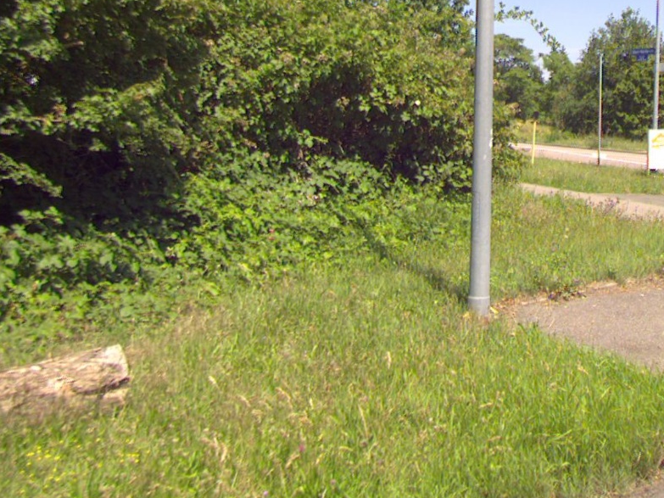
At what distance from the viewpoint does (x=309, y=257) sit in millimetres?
8427

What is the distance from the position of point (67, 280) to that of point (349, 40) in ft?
17.7

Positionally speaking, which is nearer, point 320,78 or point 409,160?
point 320,78

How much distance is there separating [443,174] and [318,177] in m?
1.82

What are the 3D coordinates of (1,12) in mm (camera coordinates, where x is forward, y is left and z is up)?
(8172, 3100, 2160)

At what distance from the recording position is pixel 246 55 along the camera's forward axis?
11326 mm

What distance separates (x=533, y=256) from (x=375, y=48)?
5240 mm

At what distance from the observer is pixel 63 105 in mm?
7312

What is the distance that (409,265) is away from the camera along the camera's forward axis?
298 inches

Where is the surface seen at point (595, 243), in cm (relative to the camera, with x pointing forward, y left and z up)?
(818, -262, 5)

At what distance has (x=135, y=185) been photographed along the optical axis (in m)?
10.1

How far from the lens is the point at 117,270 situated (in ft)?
25.8

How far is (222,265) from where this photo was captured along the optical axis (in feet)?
27.4

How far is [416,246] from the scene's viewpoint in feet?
26.4

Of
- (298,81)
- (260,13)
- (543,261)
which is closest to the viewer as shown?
(543,261)

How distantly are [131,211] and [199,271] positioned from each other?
2.10 metres

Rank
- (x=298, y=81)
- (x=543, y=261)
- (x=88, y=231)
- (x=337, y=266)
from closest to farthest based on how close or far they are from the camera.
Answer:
(x=543, y=261), (x=337, y=266), (x=88, y=231), (x=298, y=81)

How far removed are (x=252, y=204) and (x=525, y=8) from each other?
18.1 feet

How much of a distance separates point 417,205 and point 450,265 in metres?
2.08

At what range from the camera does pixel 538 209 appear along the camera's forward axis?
34.6 ft

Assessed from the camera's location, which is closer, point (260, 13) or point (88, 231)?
point (88, 231)

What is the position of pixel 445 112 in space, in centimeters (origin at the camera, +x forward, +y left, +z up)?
(1160, -159, 183)
